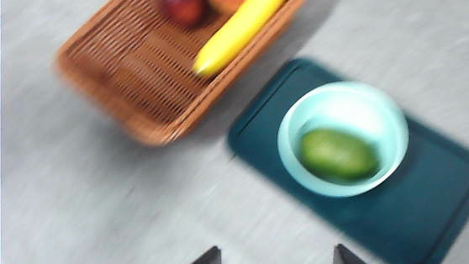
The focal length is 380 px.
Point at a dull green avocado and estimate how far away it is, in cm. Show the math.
Location: (339, 155)
Edges: (298, 144), (376, 170)
Size in pixels = √((376 - 298)² + (170 - 144)²) = 82 px
True size ≈ 8.3 cm
Depth = focal length × true size / size in pixels = 380 × 8.3 / 82 = 38.5 cm
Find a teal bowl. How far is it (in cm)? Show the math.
Location: (370, 111)
Edges: (301, 97), (383, 179)
Size in pixels = √((383 - 301)² + (179 - 97)²) = 116 px
True size ≈ 12.0 cm
Depth = focal length × true size / size in pixels = 380 × 12.0 / 116 = 39.3 cm
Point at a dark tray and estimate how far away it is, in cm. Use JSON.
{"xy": [438, 209], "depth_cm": 39.6}
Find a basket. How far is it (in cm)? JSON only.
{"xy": [142, 68], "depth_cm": 48.4}
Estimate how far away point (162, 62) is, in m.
0.485
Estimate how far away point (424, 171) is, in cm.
41.3
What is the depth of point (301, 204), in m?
0.412
